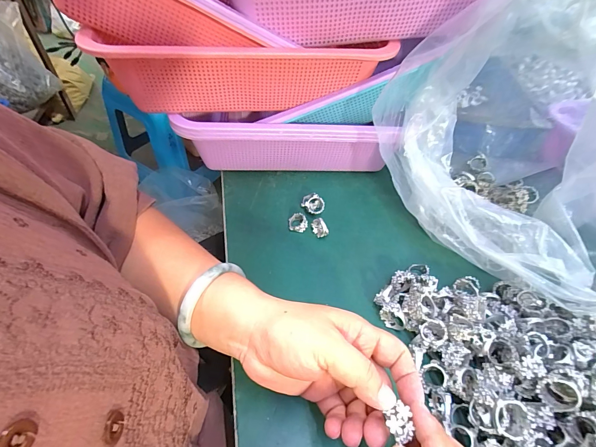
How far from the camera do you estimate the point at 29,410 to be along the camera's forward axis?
11.9 centimetres

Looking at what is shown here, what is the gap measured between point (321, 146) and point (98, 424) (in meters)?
0.320

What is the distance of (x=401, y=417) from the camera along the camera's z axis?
18.8 cm

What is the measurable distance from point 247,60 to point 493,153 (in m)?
0.360

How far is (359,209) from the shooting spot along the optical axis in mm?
412

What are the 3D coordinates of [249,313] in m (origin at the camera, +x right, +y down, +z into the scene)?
(-0.033, 0.061, 0.217)

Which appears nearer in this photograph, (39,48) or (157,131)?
(157,131)

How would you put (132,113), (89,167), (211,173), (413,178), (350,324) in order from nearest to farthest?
(350,324), (89,167), (413,178), (132,113), (211,173)

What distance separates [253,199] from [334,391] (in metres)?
0.244

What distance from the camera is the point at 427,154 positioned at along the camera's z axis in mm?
355

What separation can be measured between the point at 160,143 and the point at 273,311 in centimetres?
100.1

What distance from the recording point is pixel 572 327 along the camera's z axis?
11.14 inches

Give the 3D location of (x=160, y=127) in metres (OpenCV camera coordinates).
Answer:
(-0.439, -0.306, 1.025)

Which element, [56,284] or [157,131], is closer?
[56,284]

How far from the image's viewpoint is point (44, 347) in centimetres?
13.1

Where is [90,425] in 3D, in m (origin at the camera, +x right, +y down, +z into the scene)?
(-0.087, 0.084, 0.134)

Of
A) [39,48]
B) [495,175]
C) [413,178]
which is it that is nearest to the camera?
[413,178]

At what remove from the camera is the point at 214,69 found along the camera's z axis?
0.303 metres

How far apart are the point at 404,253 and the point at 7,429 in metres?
0.345

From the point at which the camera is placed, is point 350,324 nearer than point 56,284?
No

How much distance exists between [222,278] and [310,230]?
15.9cm

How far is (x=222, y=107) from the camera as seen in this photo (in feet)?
1.140

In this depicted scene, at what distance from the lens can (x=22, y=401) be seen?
0.118m
